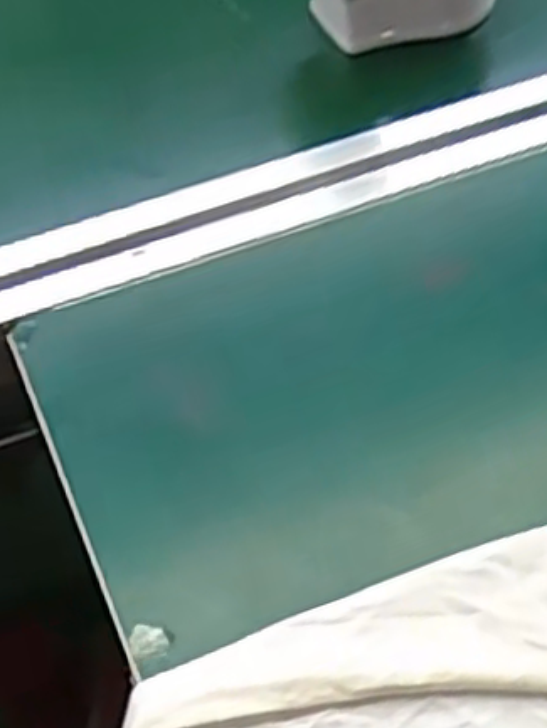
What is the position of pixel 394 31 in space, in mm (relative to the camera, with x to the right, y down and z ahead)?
(57, -154, 518)

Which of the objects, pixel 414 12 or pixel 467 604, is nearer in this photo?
pixel 467 604

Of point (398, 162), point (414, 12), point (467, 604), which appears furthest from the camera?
point (414, 12)

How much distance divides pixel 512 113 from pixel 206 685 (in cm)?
29.5

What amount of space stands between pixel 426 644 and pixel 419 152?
23.2cm

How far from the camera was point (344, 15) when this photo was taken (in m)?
0.524

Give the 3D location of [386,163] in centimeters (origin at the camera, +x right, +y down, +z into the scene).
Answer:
(4.9, -8.5, 46.9)

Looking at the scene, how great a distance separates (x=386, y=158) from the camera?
0.470 metres

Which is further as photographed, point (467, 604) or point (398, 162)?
point (398, 162)

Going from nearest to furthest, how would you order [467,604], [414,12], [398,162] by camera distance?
[467,604]
[398,162]
[414,12]

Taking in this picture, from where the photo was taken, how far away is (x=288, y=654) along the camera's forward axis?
1.077 ft

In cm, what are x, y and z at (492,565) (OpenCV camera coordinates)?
(7.5, 6.9, 35.0)

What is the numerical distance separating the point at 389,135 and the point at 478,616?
0.235 metres

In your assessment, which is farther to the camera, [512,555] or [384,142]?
[384,142]

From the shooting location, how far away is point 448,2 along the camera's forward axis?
522 millimetres

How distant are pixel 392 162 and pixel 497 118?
0.053 meters

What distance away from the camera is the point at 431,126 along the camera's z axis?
18.96 inches

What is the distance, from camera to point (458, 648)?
329 mm

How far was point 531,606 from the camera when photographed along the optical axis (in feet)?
1.118

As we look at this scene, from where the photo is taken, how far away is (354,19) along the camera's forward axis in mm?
515

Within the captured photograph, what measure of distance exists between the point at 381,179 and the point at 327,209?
0.095 feet

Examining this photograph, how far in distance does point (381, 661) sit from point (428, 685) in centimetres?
1.7

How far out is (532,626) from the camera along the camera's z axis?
1.099ft
